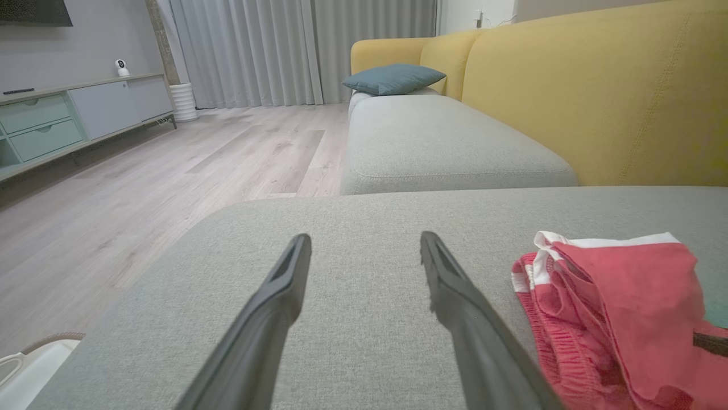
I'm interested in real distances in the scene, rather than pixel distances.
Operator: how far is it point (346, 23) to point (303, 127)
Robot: approximately 1.62 meters
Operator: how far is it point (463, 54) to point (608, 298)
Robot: approximately 1.66 meters
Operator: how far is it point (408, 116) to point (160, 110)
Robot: approximately 2.51 meters
